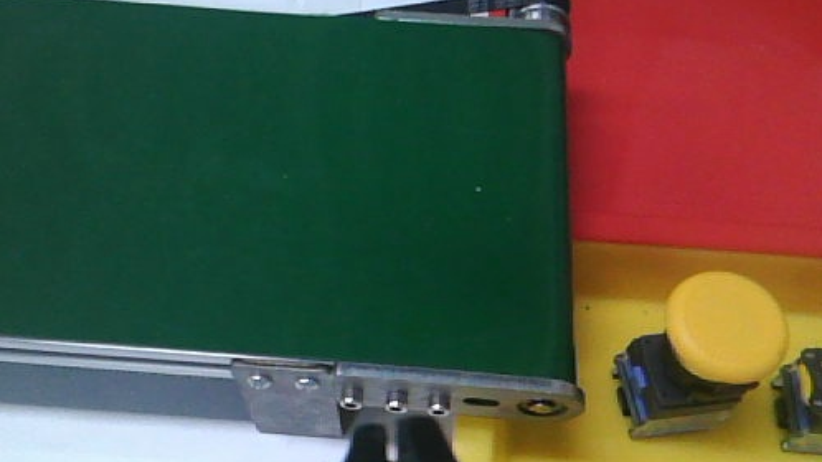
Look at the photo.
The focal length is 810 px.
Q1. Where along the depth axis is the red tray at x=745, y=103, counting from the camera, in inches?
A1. ~15.7 inches

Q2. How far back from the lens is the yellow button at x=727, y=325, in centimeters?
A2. ~25.8 centimeters

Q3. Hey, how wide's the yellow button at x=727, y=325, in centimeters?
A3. ~3.7 centimeters

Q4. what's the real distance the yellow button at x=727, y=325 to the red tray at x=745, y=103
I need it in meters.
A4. ~0.184 meters

